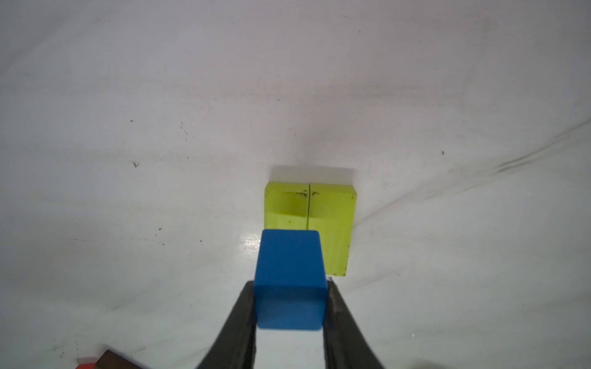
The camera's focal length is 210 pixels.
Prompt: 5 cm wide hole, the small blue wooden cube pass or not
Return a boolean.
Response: True

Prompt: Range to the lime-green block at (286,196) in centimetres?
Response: Around 13 cm.

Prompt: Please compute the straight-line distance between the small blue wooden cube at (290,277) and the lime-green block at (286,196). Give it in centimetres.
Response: Straight line: 6 cm.

